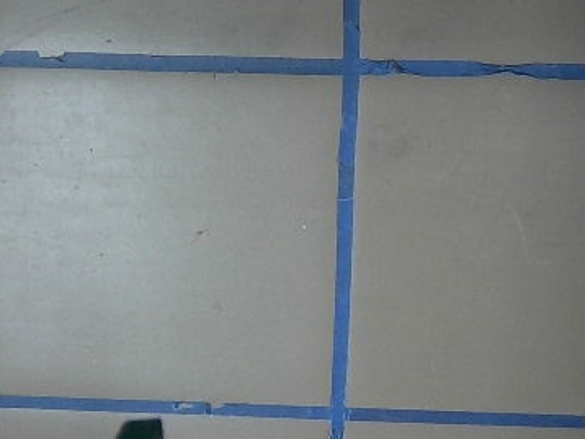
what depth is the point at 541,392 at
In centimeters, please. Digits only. 51.0
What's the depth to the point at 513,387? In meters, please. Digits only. 0.511
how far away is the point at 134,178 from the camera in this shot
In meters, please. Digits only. 0.481
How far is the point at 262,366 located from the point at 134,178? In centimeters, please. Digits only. 15.3
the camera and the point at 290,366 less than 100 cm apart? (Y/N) Y
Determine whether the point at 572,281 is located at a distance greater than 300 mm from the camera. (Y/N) Y
